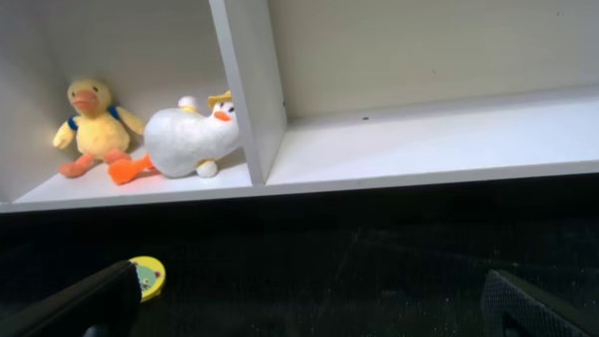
Query: How far is point column 361, row 138 located from point column 313, row 301?
[A] 602 millimeters
[B] 345 millimeters
[C] 198 millimeters
Result: [C]
Query: What's the camera depth reading for point column 544, row 69?
[A] 3494 millimeters
[B] 1760 millimeters
[C] 447 millimeters
[D] 886 millimeters
Result: [C]
Query: how far away is point column 244, row 22 from point column 544, row 69
[A] 143 millimeters
[B] 243 millimeters
[C] 413 millimeters
Result: [C]
